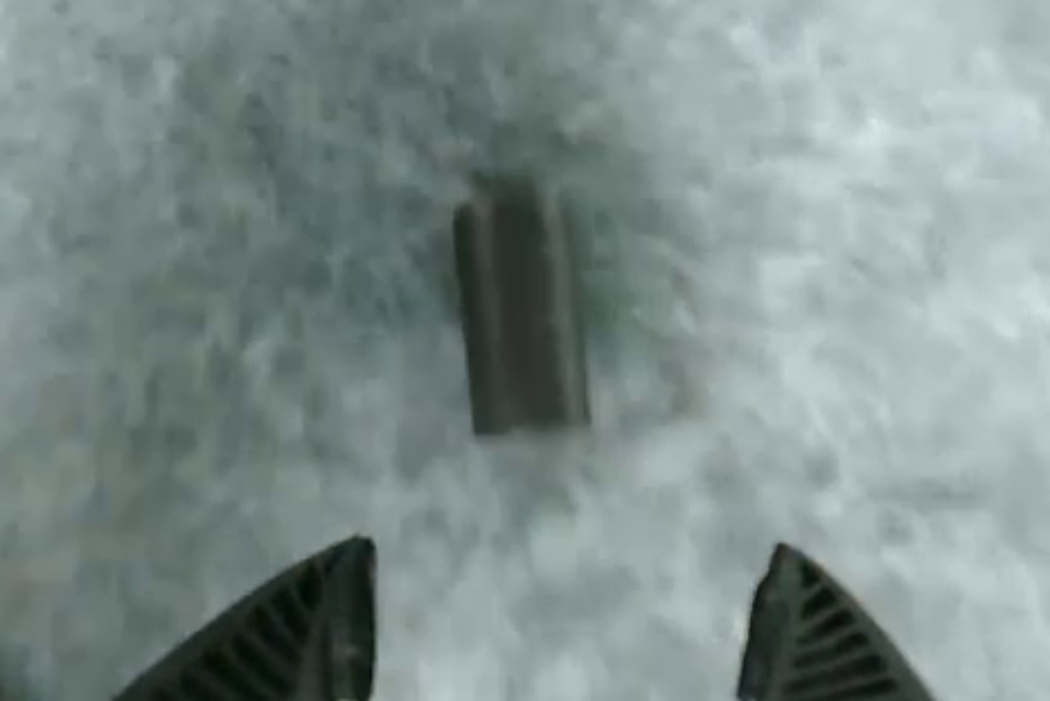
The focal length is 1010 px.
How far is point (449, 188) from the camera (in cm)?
15.8
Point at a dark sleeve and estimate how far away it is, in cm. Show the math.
Location: (521, 309)
Opposite edges: (461, 308), (575, 297)
Apparent size = sqrt((575 - 461)^2 + (308 - 297)^2) = 115 px
Actual size ≈ 1.7 cm
Distance from the camera = focal length * actual size / apparent size = 1010 * 1.7 / 115 = 14.9 cm
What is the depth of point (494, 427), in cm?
14.7
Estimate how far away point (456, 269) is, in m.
0.157
